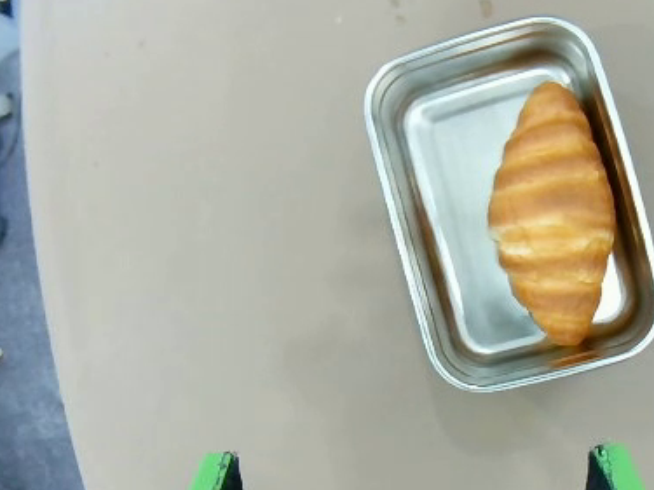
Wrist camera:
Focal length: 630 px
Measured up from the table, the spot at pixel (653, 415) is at 0 in.
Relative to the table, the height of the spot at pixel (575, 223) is 2 in.
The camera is 15 in above the table.
